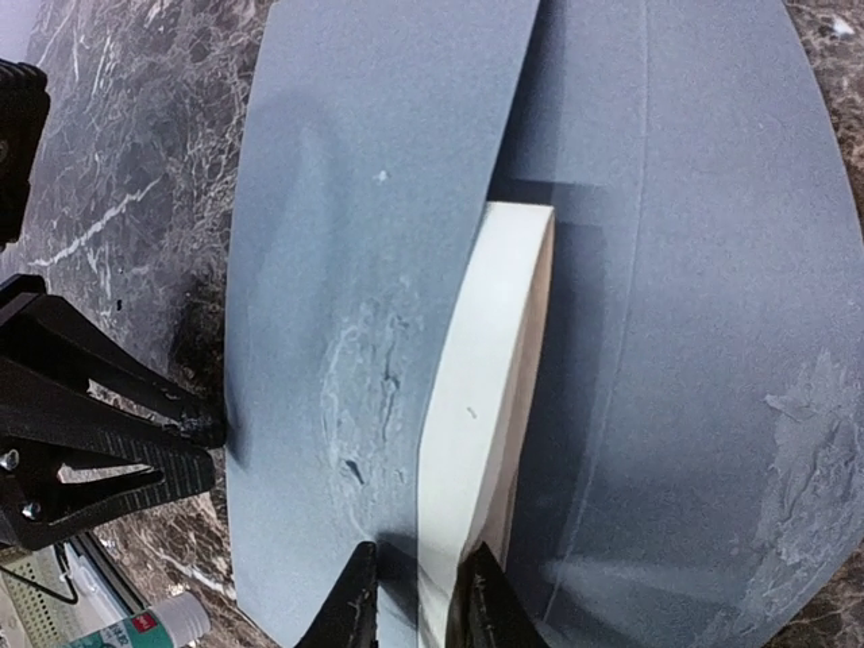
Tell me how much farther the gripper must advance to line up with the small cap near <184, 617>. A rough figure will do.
3 cm from the fingertips.
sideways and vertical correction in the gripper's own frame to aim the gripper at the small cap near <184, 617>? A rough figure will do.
You'd move 11 cm left and 10 cm down.
